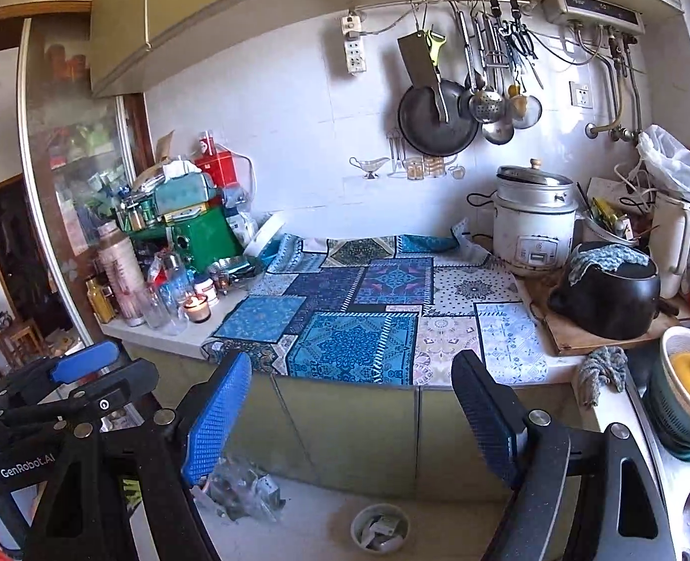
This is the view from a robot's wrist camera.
1. Estimate depth: point [395, 516].
75 centimetres
2. Depth reading at the grey rag seen at [603, 369]?
38 centimetres
3. Now determine: point [313, 431] or point [374, 266], which is farther from the camera?
point [374, 266]
4. what is distance of point [357, 69] to the camera
74 centimetres
5. I need the actual distance from point [313, 431] to the grey rag seen at [603, 369], not the on-screen one.
70 centimetres
6. Along the viewing direction, how far away is point [529, 273]?
70 centimetres
7. How far is point [391, 425] from point [208, 218]?
81 centimetres
